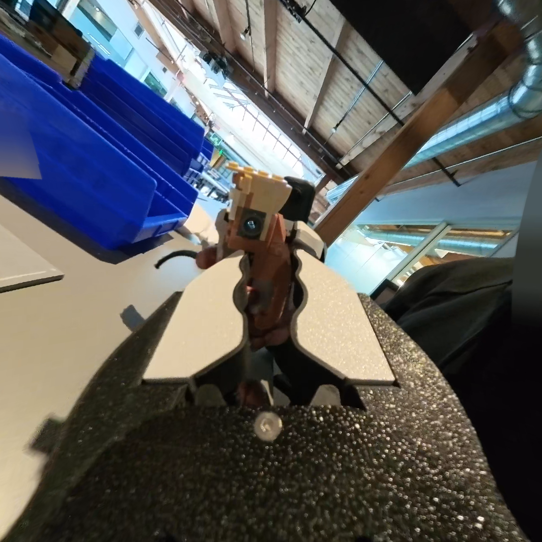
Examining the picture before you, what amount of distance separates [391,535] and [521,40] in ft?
8.60

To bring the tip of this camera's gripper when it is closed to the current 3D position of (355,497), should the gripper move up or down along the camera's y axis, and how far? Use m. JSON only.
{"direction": "down", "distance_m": 0.050}

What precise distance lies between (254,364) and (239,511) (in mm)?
275

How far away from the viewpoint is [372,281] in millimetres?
3843

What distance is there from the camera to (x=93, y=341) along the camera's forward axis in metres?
0.17

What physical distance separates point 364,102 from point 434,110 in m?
2.80

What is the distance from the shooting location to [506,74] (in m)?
1.98

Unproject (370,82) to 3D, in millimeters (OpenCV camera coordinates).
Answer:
(1460, -2769, 3346)

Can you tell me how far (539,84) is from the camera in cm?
132.8

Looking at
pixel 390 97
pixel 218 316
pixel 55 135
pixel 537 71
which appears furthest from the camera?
pixel 390 97

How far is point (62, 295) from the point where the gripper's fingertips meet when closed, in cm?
17.2

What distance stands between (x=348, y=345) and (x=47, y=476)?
0.247ft

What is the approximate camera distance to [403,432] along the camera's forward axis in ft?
0.17

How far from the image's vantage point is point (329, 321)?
0.261ft

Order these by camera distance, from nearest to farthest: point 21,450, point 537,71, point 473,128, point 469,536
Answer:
point 469,536
point 21,450
point 537,71
point 473,128

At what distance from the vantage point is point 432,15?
1600mm

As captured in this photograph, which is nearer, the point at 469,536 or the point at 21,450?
the point at 469,536

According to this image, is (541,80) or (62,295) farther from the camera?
(541,80)

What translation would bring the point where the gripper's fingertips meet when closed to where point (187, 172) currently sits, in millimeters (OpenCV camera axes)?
(-228, -257, 478)

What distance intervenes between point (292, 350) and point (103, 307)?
19.8cm

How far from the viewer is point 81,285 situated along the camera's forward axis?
0.663 ft

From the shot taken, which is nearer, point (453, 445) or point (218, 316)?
point (453, 445)

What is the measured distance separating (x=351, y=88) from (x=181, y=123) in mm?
4350

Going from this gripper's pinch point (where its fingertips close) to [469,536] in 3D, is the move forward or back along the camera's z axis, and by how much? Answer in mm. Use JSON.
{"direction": "back", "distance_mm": 107}

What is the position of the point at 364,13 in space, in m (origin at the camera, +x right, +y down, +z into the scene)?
(0.669, -1.843, 1.627)

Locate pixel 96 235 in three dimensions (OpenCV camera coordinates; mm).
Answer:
(-201, -41, 263)

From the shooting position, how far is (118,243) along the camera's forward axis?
0.885 ft
